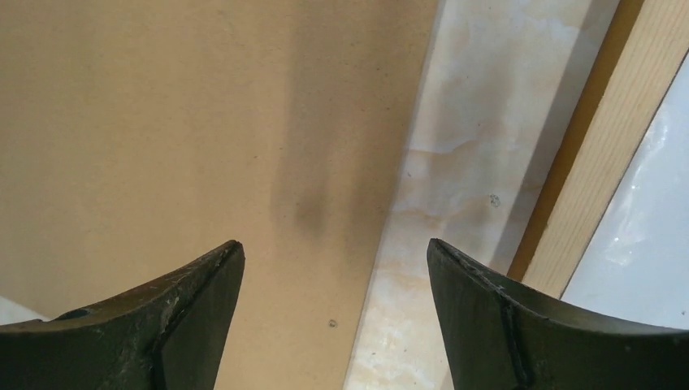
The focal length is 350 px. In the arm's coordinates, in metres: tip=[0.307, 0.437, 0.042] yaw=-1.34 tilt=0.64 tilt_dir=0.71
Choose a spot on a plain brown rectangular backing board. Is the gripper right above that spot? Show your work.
Plain brown rectangular backing board: at (204, 117)
Going straight down, the gripper lands at: (350, 227)
Error right in the picture ≈ -0.073 m
Error up in the picture ≈ 0.050 m
Picture right, in the arm's axes = (cos(yaw), sin(yaw)) = (cos(-1.34), sin(-1.34)) = (0.229, -0.973)
Picture up, in the arm's axes = (-sin(yaw), cos(yaw)) = (0.973, 0.229)
Move = error right × picture right + error up × picture up = -0.073 × (0.229, -0.973) + 0.050 × (0.973, 0.229) = (0.032, 0.082) m
New position = tip + move = (0.307, 0.437) + (0.032, 0.082) = (0.339, 0.519) m
Length of the move = √(0.032² + 0.082²) = 0.088 m
Lined up (within 0.02 m)? 0.088 ≥ 0.02, so no
